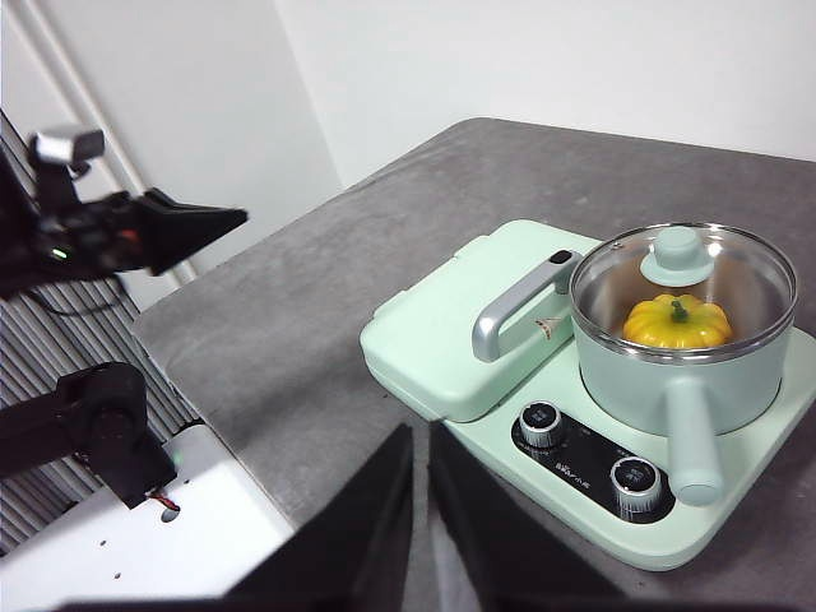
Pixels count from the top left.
(1) Which way in the image should the yellow pumpkin be dragged so it ends up nearer the knob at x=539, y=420, right or left?
Solution: left
(2) To drag the lid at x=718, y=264 away from the knob, should I pull it rightward in the picture?
Solution: yes
(3) Nudging the yellow pumpkin so it sits nearer the image's vertical centre line means moving it which way, left or right?
Solution: left
(4) To tow the lid further from the centre of the photo, which side of it should the rope be tied to, right or left?
Solution: right
